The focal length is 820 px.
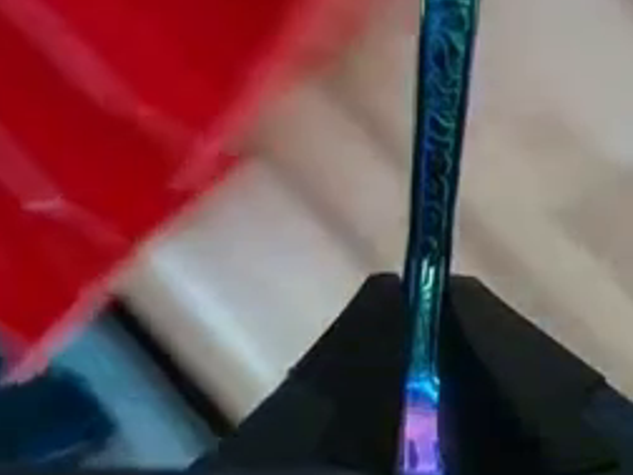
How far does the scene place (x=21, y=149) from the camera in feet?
0.932

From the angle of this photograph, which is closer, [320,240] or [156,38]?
[156,38]

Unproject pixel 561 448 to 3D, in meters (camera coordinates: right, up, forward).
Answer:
(0.019, -0.016, 0.062)

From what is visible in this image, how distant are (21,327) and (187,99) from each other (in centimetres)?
13.6

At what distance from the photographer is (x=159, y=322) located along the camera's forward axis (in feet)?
1.494

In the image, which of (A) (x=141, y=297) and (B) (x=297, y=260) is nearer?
(B) (x=297, y=260)

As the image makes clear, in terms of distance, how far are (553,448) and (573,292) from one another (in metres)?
0.259

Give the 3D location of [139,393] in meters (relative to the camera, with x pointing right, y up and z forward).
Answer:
(-0.097, -0.085, 0.460)

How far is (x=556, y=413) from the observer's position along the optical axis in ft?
0.222

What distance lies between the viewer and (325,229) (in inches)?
14.19

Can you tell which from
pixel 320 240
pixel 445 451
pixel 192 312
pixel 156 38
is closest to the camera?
pixel 445 451

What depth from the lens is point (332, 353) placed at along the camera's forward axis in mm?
80

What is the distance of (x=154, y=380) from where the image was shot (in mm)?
454

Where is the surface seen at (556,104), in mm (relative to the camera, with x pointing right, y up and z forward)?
(84, 46, 278)

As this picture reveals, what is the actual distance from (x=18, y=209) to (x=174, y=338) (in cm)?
13.6

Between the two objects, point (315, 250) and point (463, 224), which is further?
point (315, 250)

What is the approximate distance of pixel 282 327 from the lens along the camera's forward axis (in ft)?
1.323

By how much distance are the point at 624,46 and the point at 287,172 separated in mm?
154

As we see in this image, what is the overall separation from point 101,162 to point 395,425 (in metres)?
0.245

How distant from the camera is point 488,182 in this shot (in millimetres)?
305

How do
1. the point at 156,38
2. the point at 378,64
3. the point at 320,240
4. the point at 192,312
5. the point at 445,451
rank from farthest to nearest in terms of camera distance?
the point at 192,312
the point at 320,240
the point at 378,64
the point at 156,38
the point at 445,451

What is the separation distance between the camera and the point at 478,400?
0.077 m

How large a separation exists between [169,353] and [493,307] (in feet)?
1.256
